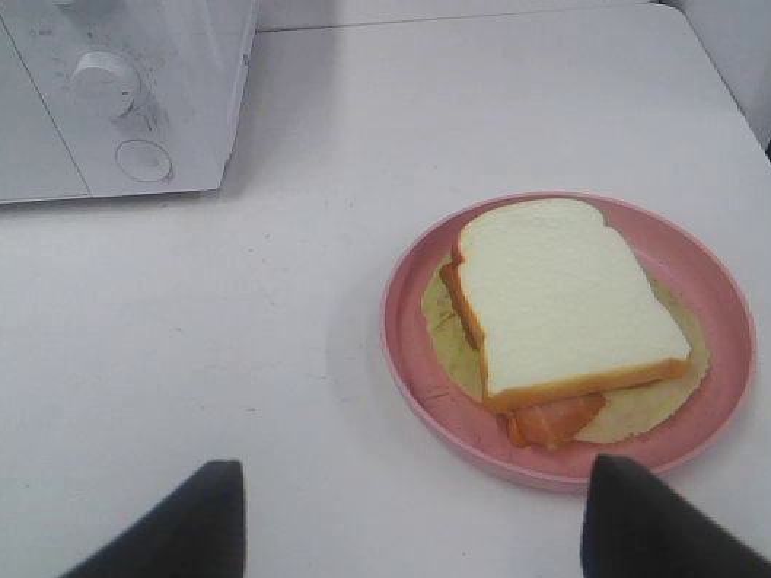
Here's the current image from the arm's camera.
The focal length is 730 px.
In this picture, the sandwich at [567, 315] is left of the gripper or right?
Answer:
right
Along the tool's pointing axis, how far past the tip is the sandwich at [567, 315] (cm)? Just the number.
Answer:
25.9
